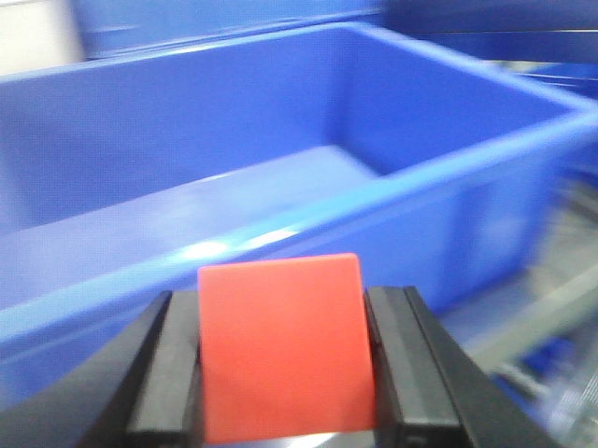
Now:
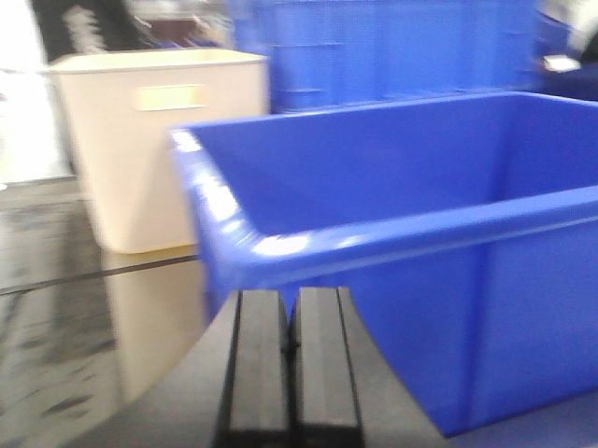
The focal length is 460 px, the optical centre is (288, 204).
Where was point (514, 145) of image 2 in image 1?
[347, 78]
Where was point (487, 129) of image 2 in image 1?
[320, 63]
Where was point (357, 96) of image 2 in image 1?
[181, 31]
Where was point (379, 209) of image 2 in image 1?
[216, 155]
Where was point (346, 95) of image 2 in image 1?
[167, 31]
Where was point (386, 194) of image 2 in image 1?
[221, 139]
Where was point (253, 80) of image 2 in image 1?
[46, 21]
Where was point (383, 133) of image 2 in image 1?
[209, 77]
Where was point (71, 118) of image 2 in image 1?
out of view
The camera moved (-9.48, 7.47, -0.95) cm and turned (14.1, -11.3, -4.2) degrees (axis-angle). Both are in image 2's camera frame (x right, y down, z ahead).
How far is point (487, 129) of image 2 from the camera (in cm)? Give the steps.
Same point in image 1: (320, 63)
Lens distortion: small
Without the rotation = (320, 63) rotated by (-14.1, 11.3, 4.2) degrees = (417, 184)
Parallax in x = 417 − 487 = -70 px
Pixels from centre = 417 − 288 = 129 px
Depth = (focal length × move right − pixels from centre × move ahead) / parallax = (460 × (-9.48) − 129 × (-0.95)) / (-70) = (-4360.8 − (-122.55)) / (-70) = -4238.25 / (-70) = 60.5 cm
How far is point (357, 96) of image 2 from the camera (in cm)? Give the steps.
Same point in image 1: (181, 31)
Lens distortion: small
Without the rotation = (181, 31) rotated by (-14.1, 11.3, 4.2) degrees = (285, 151)
Parallax in x = 285 − 357 = -72 px
Pixels from centre = 285 − 288 = -3 px
Depth = (focal length × move right − pixels from centre × move ahead) / parallax = (460 × (-9.48) − (-3) × (-0.95)) / (-72) = (-4360.8 − 2.85) / (-72) = -4363.65 / (-72) = 60.6 cm
